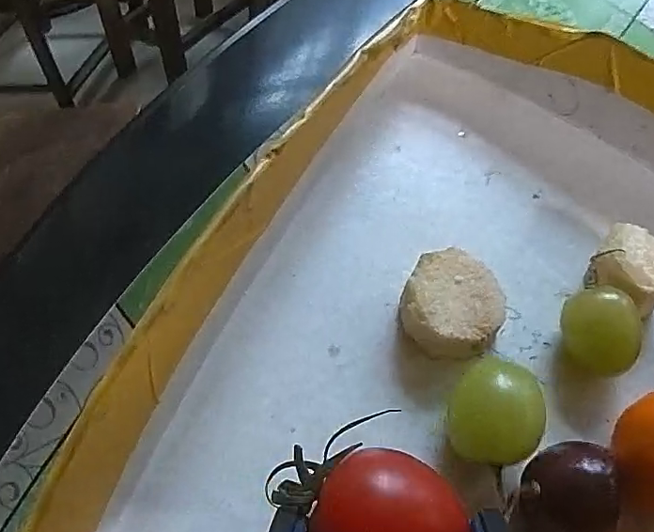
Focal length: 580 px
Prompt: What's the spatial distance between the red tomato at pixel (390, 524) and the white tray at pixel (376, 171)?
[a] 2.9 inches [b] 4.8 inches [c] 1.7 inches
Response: b

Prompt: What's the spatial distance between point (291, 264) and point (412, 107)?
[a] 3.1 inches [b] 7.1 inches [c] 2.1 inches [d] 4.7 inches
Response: a

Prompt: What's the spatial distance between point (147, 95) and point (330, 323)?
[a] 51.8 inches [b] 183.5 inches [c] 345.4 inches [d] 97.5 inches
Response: a

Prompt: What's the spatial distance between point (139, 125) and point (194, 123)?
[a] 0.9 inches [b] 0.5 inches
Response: a

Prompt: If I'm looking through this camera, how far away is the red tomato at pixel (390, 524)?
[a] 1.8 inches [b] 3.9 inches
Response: b

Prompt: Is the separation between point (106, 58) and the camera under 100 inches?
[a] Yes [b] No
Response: a

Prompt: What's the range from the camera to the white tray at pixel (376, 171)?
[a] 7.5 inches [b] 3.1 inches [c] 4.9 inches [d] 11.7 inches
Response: a

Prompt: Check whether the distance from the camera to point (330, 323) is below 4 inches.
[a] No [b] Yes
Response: a

